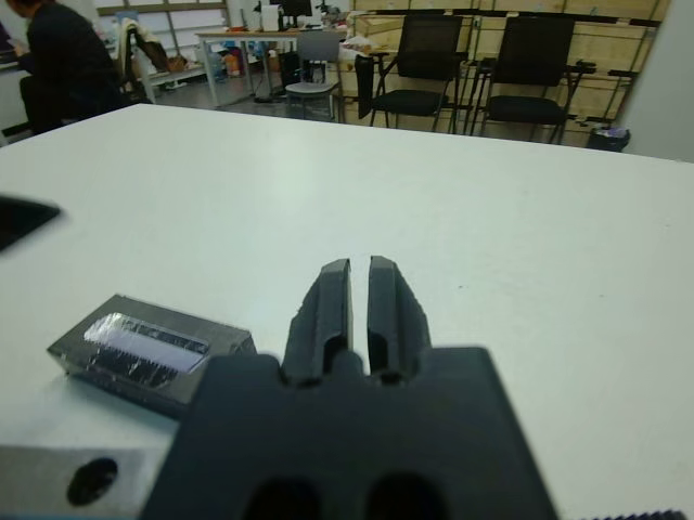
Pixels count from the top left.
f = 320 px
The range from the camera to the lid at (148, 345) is 20.4 cm.
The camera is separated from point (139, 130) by 64.4 cm.
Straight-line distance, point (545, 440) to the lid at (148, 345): 24.4 cm.
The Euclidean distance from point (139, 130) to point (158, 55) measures 247.6 cm.
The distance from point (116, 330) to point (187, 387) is 7.7 cm.
